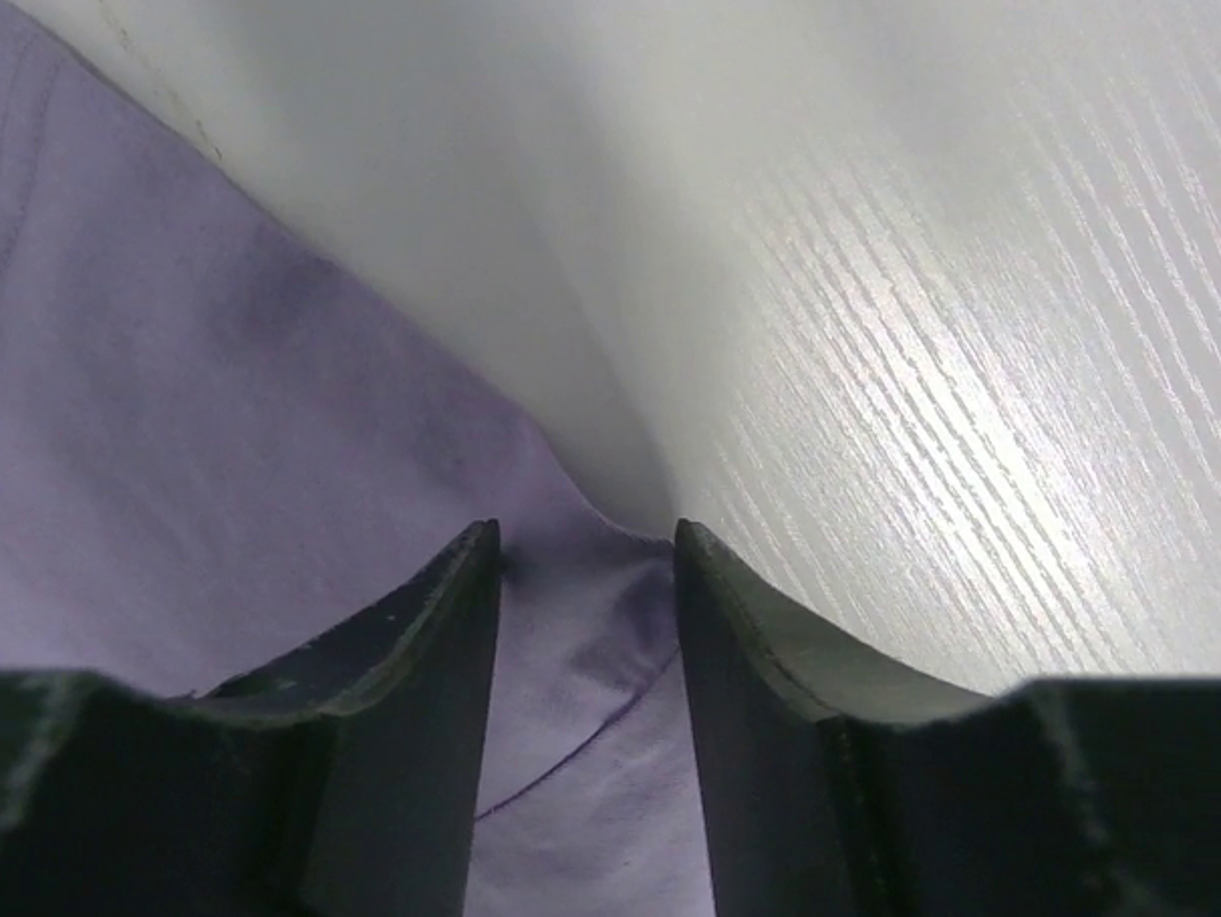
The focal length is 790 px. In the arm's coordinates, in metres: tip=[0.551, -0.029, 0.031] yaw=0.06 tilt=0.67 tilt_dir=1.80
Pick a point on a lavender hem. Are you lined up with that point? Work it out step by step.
Lavender hem: at (583, 627)
Where the gripper would land if lowered vertically: (589, 530)
Offset right in the picture: about -0.002 m
Offset up in the picture: about -0.022 m
Picture right, in the arm's axes = (cos(yaw), sin(yaw)) = (cos(0.06), sin(0.06)) = (0.998, 0.060)
Picture up, in the arm's axes = (-sin(yaw), cos(yaw)) = (-0.060, 0.998)
Move = offset right * picture right + offset up * picture up = -0.002 * (0.998, 0.060) + (-0.022) * (-0.060, 0.998) = (-0.001, -0.022) m
Target = tip + move = (0.551, -0.029) + (-0.001, -0.022) = (0.550, -0.051) m
Distance to move = sqrt((-0.001)^2 + (-0.022)^2) = 0.022 m
Lined up (within 0.02 m)? 0.022 >= 0.02, so no
